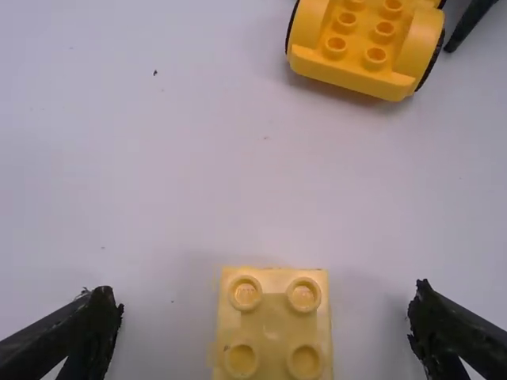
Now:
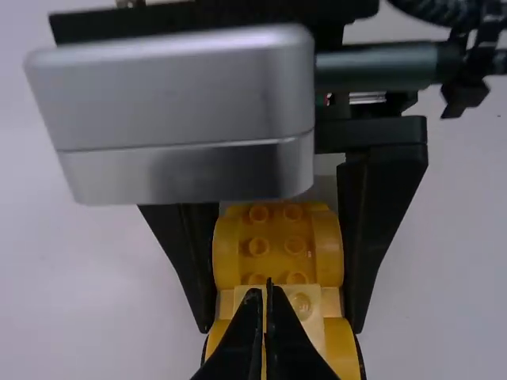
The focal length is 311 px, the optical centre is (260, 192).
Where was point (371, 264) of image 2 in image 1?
moved
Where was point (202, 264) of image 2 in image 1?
out of view
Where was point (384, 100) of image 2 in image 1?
out of view
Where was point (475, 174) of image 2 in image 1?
out of view
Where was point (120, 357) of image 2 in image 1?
[235, 55]
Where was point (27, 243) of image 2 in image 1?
out of view
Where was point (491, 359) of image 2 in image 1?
out of view
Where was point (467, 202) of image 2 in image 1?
out of view
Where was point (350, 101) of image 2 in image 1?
out of view
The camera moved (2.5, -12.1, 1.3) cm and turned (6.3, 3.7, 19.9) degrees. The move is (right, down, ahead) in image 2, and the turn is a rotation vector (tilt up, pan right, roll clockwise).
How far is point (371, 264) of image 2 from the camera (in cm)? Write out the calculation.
Match in image 1: it moved, so can't triangulate
Depth ≈ 11.3 cm
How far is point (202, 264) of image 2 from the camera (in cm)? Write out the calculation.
Match in image 1: out of view, so can't triangulate
Depth ≈ 12.4 cm
